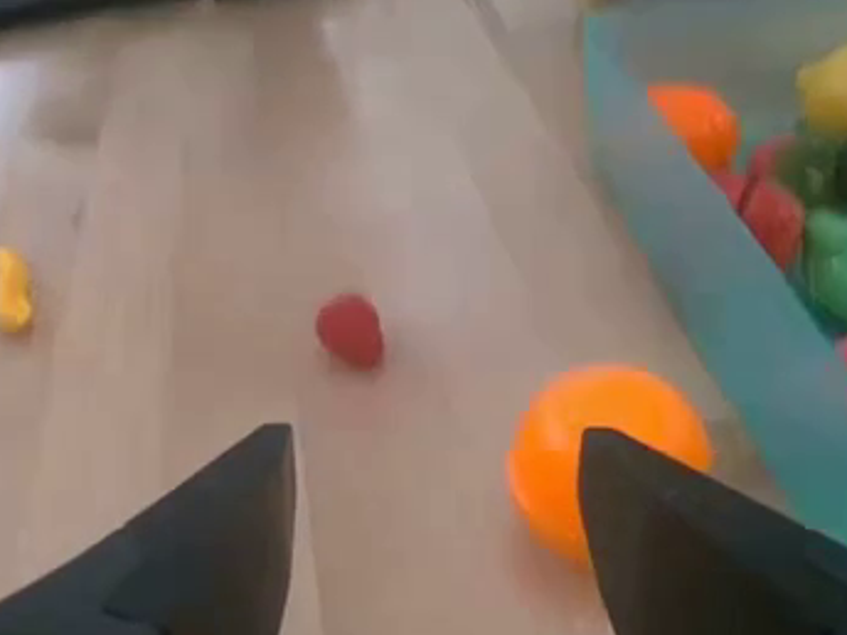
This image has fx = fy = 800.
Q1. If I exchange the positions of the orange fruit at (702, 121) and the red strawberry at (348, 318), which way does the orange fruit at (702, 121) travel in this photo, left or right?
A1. left

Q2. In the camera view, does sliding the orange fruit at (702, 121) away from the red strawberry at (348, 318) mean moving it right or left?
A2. right

